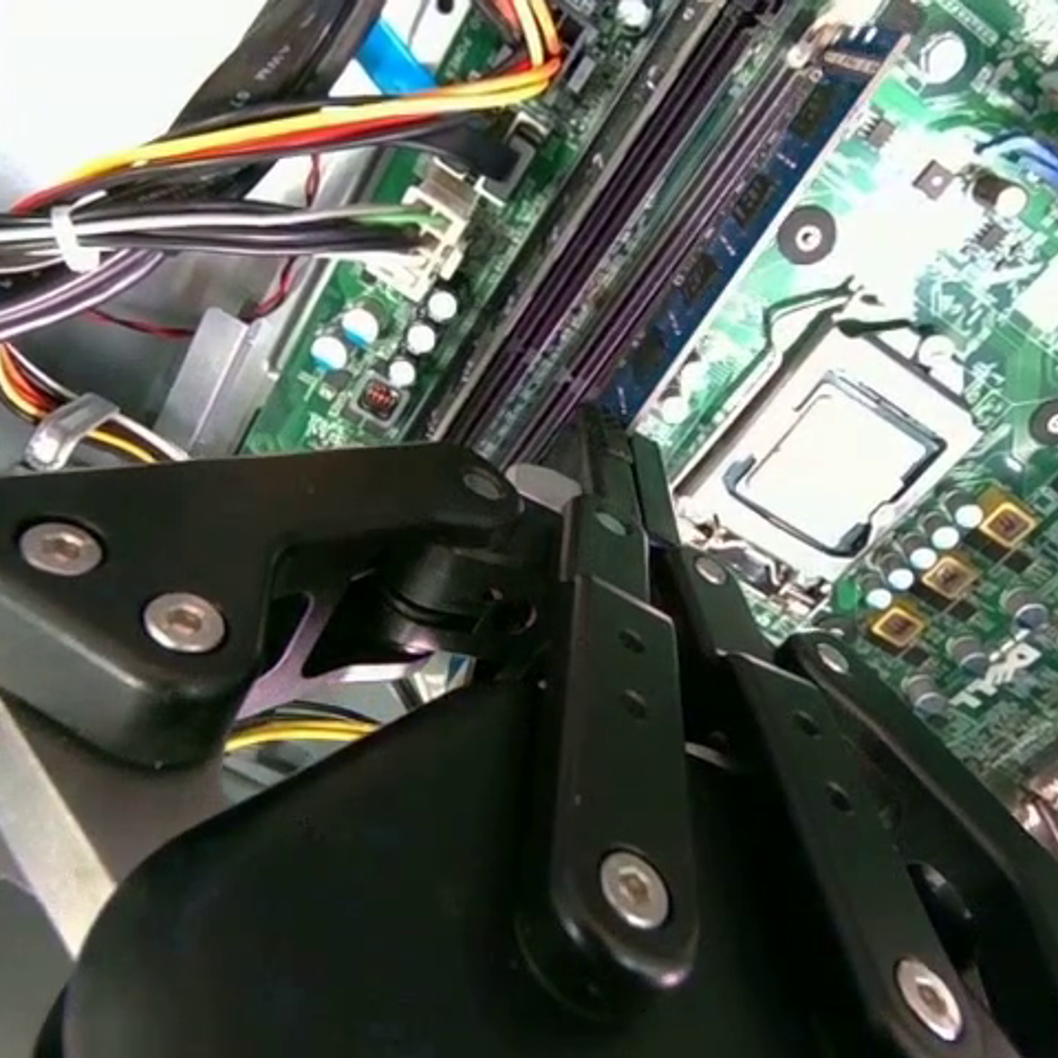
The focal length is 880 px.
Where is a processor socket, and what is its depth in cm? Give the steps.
Pixel: (845, 435)
Endpoints: (751, 545), (910, 364)
Span in pixels = √((910 - 751)² + (545 - 364)²) = 241 px
Physical span ≈ 5.5 cm
Depth = focal length · physical span / span in pixels = 880 · 5.5 / 241 = 20.1 cm
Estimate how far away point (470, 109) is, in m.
0.135
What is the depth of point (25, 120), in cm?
19.4
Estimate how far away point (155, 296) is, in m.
0.210
